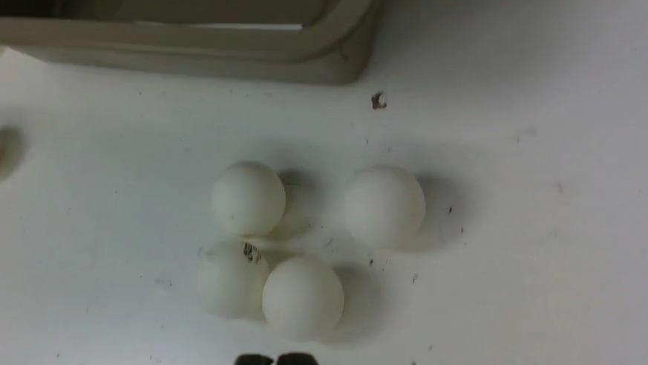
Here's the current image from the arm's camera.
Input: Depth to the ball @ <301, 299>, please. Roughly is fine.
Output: approximately 32 cm
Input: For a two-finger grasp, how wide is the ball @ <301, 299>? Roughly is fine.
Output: approximately 4 cm
